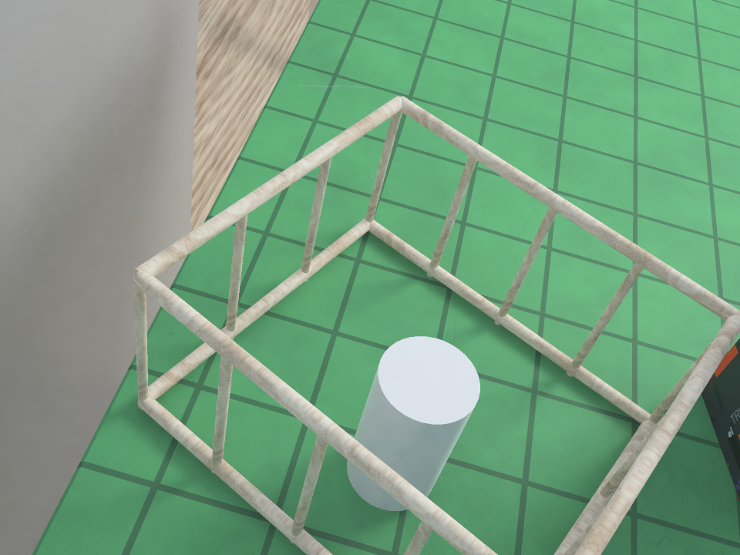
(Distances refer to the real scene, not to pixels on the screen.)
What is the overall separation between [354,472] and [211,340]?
0.108 metres

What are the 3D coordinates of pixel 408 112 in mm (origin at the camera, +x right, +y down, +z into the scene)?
(19, -81, 416)

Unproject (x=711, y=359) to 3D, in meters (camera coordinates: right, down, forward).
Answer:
(0.138, 0.033, 0.342)

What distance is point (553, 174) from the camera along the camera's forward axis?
55.3cm

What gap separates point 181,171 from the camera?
3.817 ft

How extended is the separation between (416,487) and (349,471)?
3.5cm

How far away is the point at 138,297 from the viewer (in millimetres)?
326

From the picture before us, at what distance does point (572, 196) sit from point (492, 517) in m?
0.239

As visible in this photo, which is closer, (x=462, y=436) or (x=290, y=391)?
(x=290, y=391)

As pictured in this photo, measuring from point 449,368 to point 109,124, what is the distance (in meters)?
0.612

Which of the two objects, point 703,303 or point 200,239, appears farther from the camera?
point 703,303

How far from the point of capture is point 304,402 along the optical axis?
0.962 ft

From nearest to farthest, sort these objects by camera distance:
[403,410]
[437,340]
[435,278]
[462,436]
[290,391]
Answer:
[290,391] → [403,410] → [437,340] → [462,436] → [435,278]

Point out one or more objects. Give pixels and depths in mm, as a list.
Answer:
- cylinder (415, 415): 322 mm

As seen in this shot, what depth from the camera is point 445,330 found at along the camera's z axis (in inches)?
17.72

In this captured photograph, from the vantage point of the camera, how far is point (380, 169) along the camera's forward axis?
452 millimetres

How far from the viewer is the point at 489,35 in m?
0.650

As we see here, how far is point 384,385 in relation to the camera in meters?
0.328
